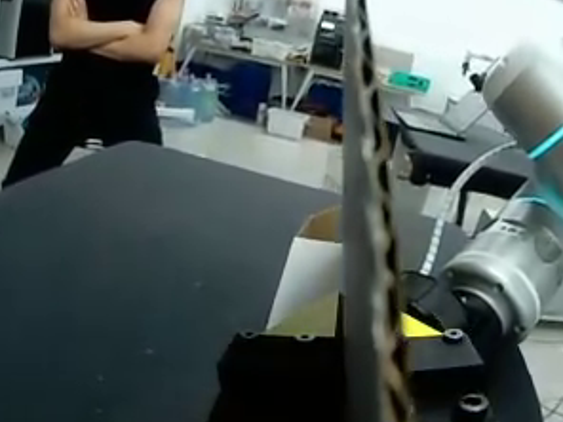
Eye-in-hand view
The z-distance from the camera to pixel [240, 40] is 424.8 cm.
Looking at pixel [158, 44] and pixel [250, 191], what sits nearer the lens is pixel [250, 191].
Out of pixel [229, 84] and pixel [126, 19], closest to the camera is pixel [126, 19].
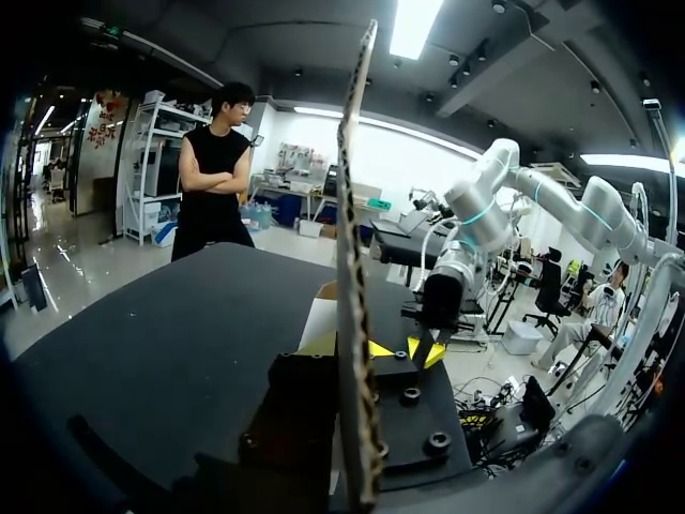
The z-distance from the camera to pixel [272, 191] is 440.2 cm.
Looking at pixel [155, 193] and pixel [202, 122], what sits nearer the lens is pixel [155, 193].
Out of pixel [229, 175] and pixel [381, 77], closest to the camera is pixel [229, 175].
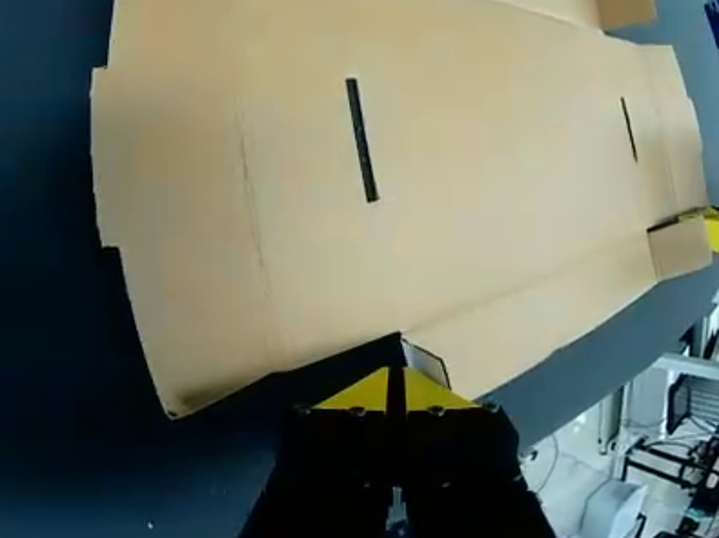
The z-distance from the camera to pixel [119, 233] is 10.0 cm.
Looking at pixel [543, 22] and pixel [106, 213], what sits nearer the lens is pixel [106, 213].
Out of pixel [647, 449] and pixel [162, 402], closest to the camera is pixel [162, 402].
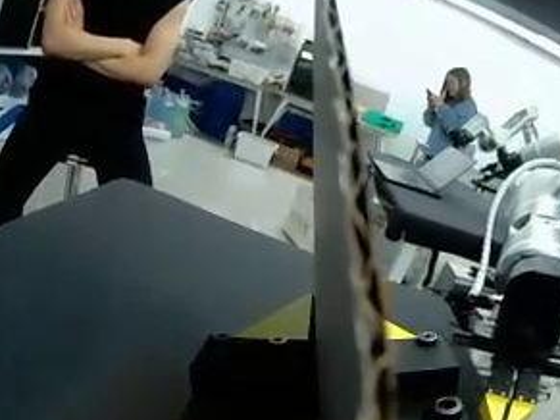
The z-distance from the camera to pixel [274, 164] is 425.8 cm.
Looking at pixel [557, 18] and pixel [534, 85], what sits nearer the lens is pixel [557, 18].
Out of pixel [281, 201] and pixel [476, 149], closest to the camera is pixel [476, 149].
